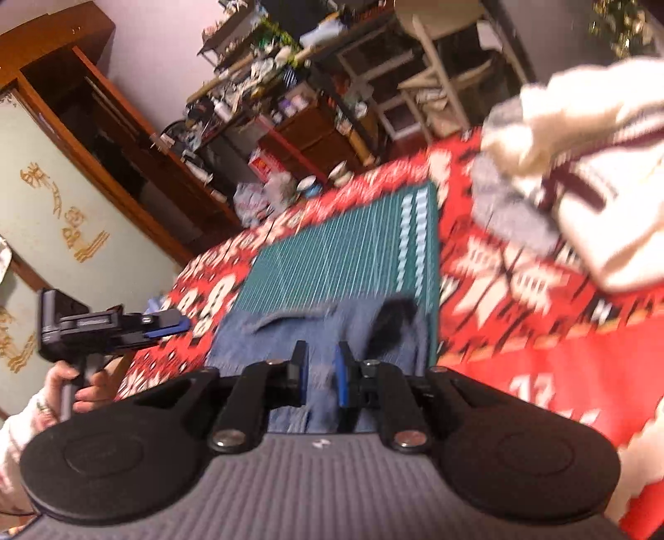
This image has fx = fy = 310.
So how far away from us is the spot at pixel (x=396, y=88) in this picture? Use m. Round it. Return JSON.
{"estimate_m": 1.5}
whats closer to the camera the spot at pixel (x=118, y=73) or the spot at pixel (x=98, y=263)
Return JSON.
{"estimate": "spot at pixel (x=98, y=263)"}
What's the depth to the spot at pixel (x=279, y=20)? Use m. Round it. Return JSON.
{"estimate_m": 1.1}
How far is it from the spot at pixel (x=98, y=263) over to the spot at pixel (x=259, y=131)? Use m. Round it. Return JSON.
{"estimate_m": 1.3}
camera to the spot at pixel (x=523, y=206) distance pls
Use m. Round it. Return JSON.
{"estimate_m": 0.2}
Let me know the depth of the spot at pixel (x=71, y=312). Use m. Round it. Return JSON.
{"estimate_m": 0.3}
what is distance between the spot at pixel (x=523, y=206) and the spot at pixel (x=71, y=312)
Use m. Round it. Return JSON.
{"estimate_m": 0.5}
